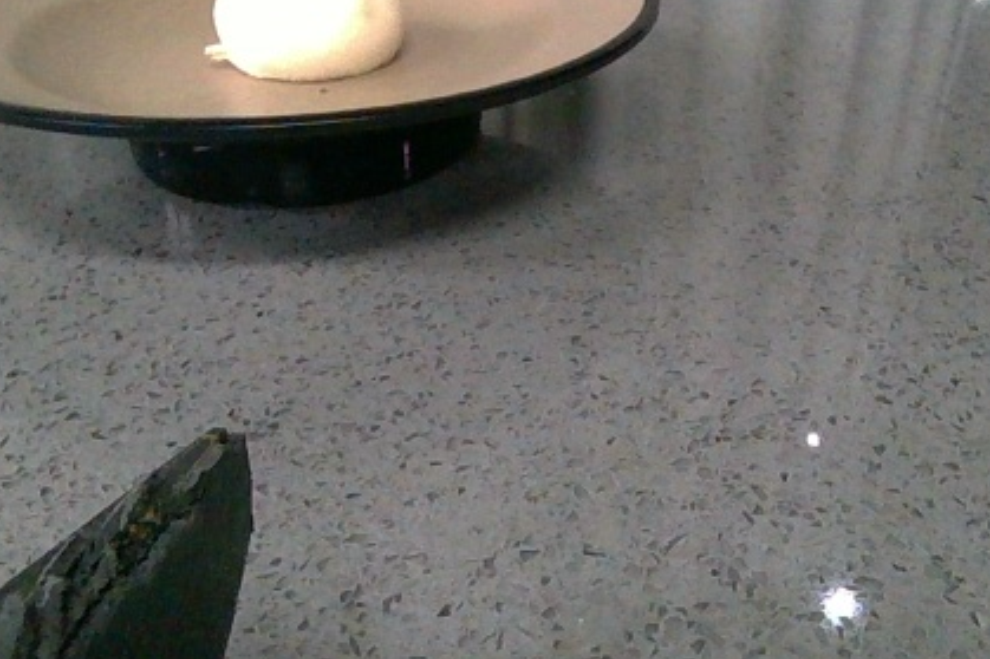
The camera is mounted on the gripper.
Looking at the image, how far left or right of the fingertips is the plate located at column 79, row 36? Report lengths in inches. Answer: 6.0 in left
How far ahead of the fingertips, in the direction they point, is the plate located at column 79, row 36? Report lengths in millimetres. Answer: 213 mm
